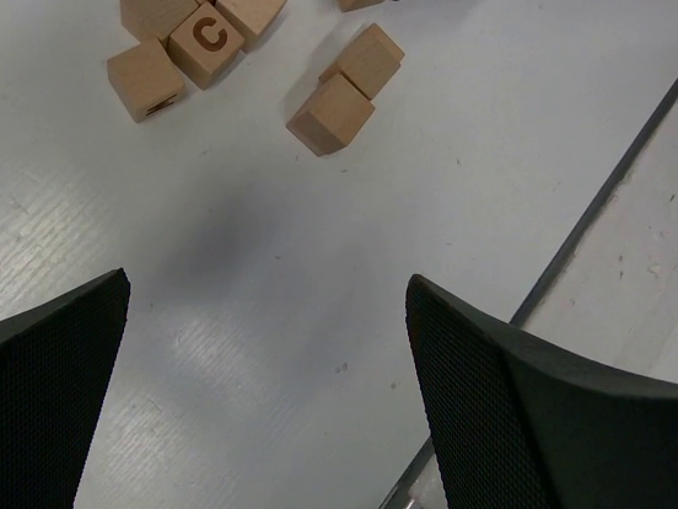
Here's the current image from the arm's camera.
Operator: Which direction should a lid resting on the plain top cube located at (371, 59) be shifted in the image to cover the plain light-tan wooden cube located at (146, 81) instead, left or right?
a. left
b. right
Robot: a.
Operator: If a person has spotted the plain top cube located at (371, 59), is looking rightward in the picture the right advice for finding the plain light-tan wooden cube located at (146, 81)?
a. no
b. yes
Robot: a.
